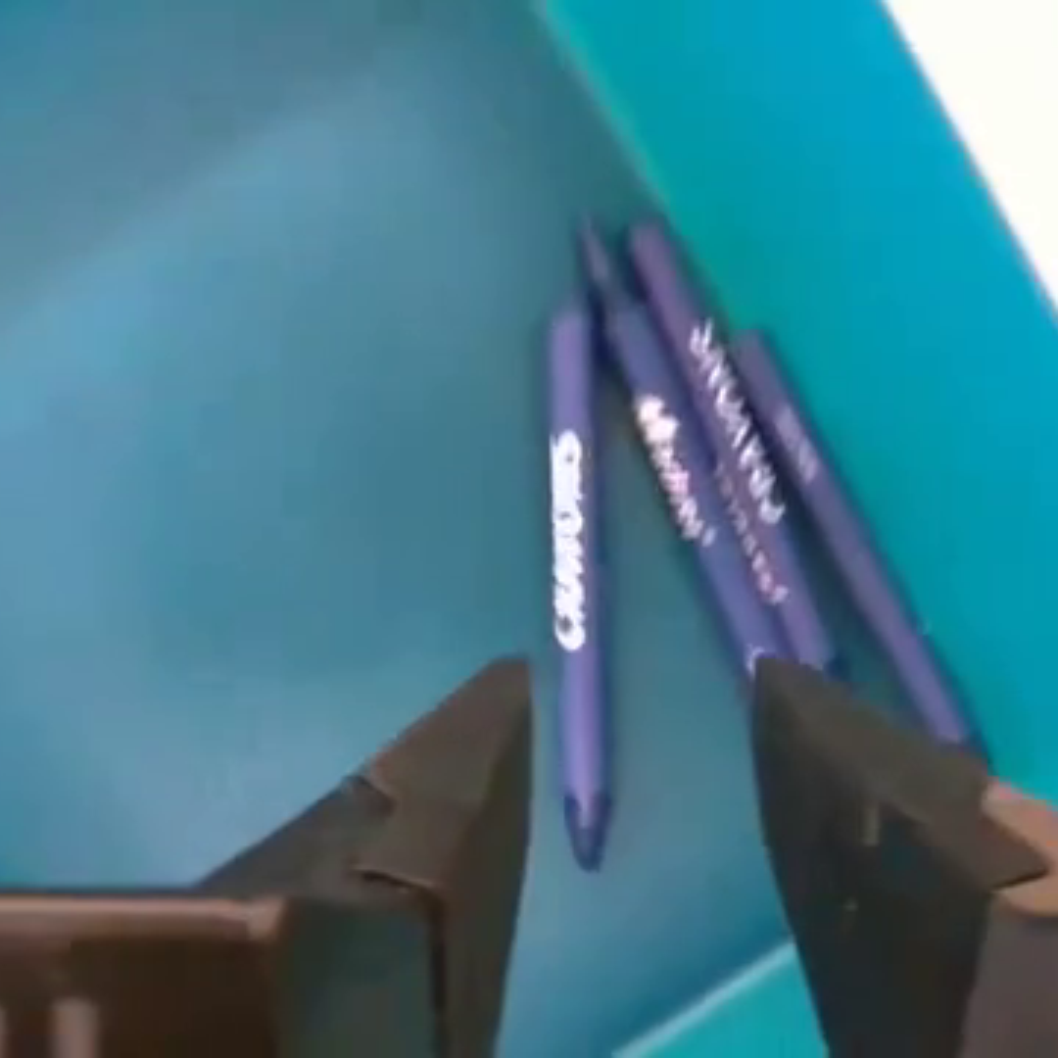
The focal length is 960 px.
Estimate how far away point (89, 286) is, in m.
0.145
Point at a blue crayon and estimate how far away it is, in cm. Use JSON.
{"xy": [745, 465], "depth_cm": 14.7}
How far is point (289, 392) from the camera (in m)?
0.149
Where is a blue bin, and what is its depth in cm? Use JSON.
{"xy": [98, 268], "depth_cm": 14.5}
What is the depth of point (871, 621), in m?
0.154
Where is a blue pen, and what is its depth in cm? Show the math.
Position in the image: (574, 333)
Edge pixels: (567, 304), (588, 868)
Apparent size = √((588 − 567)² + (868 − 304)²) = 564 px
True size ≈ 9.1 cm
Distance from the camera = focal length × true size / apparent size = 960 × 9.1 / 564 = 15.5 cm
